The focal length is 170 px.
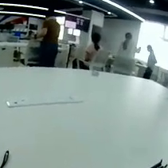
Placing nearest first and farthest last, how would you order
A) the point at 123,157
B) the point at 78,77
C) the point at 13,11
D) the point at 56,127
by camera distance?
1. the point at 123,157
2. the point at 56,127
3. the point at 78,77
4. the point at 13,11

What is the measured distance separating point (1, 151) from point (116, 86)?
3.121 ft

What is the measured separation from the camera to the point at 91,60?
10.447ft

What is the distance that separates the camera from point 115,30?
692.7 centimetres

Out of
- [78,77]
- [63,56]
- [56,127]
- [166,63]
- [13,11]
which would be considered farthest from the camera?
[13,11]

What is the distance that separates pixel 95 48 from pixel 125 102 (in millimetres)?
2545

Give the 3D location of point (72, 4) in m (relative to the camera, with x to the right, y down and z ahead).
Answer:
(-0.331, -3.464, 6.733)

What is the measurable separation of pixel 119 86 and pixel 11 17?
6068 mm

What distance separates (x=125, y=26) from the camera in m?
6.52

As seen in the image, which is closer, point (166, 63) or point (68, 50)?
point (68, 50)

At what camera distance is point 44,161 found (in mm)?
310

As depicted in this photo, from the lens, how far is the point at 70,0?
5.88m

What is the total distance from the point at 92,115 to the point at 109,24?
23.870 feet

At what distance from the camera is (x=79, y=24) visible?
13.152ft

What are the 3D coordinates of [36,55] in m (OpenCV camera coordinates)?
(-0.916, -0.604, 3.311)

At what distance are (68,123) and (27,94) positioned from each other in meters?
0.24

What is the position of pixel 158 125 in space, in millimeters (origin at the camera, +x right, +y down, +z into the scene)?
(329, 155, 666)

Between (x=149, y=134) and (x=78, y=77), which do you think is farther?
(x=78, y=77)

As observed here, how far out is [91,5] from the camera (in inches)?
237.47

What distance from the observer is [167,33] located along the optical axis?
16.843 ft

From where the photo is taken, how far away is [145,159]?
40.2cm

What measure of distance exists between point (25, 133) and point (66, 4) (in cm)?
727.6

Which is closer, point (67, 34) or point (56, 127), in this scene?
point (56, 127)
